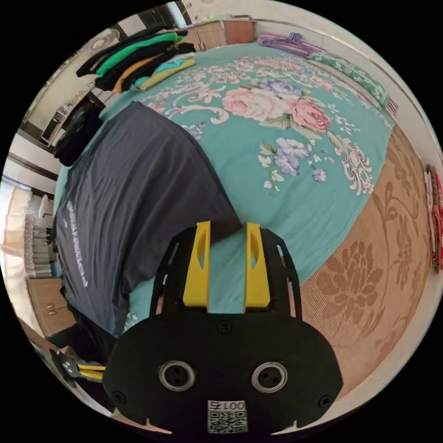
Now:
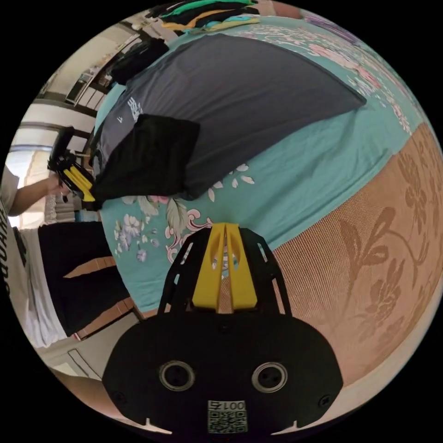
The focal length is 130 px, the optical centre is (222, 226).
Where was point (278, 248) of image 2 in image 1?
hidden
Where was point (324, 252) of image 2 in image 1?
hidden
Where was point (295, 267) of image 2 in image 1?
hidden
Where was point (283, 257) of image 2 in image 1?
hidden
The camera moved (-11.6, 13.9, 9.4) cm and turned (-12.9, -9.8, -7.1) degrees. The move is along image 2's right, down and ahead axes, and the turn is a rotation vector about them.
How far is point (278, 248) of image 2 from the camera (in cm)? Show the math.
In image 1: hidden, so can't triangulate
Depth: about 20.2 cm
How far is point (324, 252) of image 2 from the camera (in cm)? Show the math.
In image 1: hidden, so can't triangulate
Depth: about 17.6 cm
